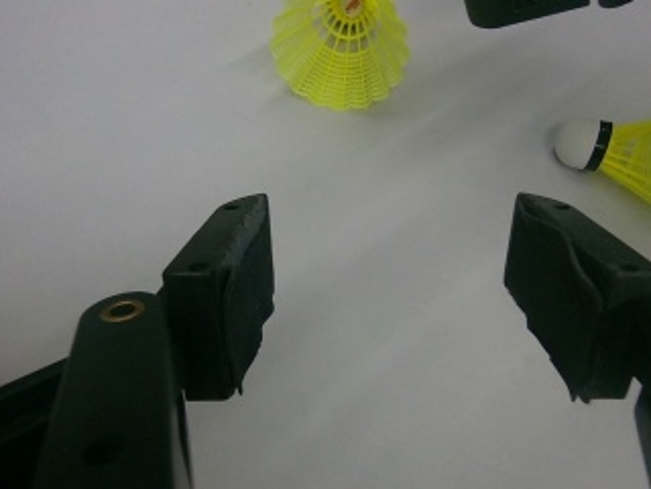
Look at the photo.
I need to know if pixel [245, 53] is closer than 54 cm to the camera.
yes
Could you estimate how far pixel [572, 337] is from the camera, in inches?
3.1 in
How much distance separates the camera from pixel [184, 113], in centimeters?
22.5 cm
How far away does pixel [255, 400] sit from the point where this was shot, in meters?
0.179 m
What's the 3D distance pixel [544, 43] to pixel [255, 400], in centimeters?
27.1 cm
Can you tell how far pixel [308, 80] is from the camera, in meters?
0.230 m
